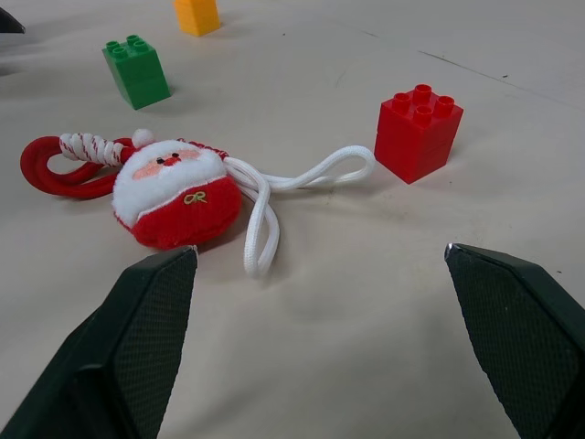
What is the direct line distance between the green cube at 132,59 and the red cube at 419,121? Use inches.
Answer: ~7.7 inches
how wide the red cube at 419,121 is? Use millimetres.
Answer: ~39 millimetres
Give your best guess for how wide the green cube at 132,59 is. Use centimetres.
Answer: ~3.6 centimetres
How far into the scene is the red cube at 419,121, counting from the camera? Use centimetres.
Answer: ~17.6 centimetres
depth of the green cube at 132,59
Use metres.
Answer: ~0.249 metres
